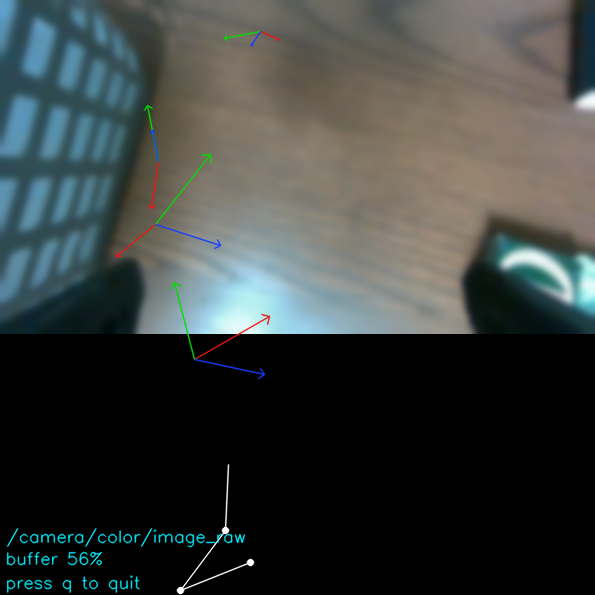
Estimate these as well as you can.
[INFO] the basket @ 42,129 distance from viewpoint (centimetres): 15.6
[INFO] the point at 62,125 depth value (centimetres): 17.0
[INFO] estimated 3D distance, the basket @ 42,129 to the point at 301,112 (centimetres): 18.1
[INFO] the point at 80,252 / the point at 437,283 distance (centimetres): 27.1
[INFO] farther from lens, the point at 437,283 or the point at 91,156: point at 437,283
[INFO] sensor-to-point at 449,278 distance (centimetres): 27.5
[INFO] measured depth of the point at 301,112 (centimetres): 28.5
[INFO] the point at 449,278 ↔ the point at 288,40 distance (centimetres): 24.4
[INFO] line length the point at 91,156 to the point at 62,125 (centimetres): 3.9
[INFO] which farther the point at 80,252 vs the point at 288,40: point at 288,40
